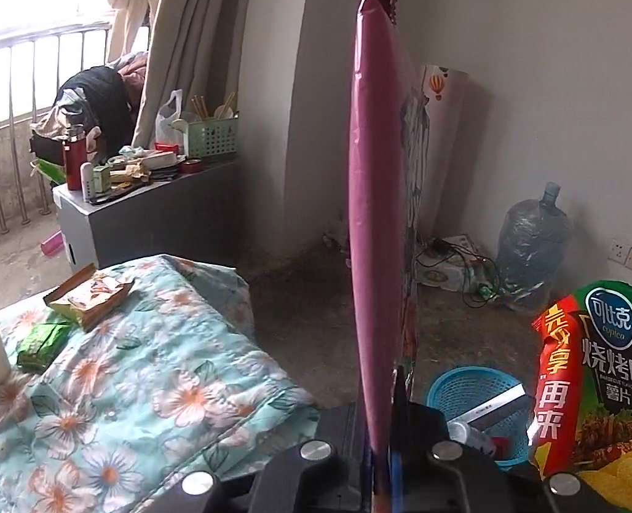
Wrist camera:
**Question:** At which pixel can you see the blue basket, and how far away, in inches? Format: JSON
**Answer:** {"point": [478, 386], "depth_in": 29.3}

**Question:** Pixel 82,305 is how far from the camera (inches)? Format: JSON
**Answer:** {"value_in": 15.0}

